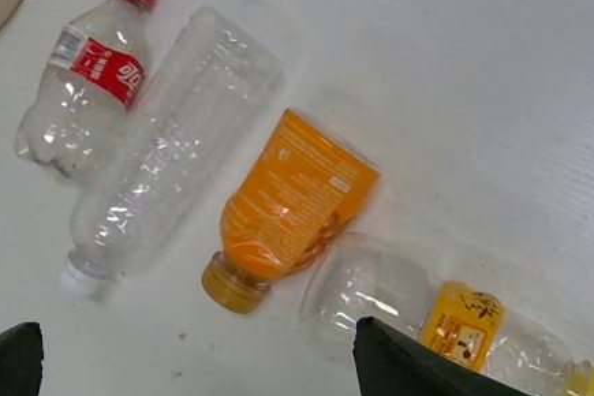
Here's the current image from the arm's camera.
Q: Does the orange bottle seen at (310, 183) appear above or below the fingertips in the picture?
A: above
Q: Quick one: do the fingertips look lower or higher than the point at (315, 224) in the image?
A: lower
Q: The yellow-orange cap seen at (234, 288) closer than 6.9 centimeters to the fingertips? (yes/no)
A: no
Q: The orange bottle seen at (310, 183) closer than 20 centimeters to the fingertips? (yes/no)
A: yes
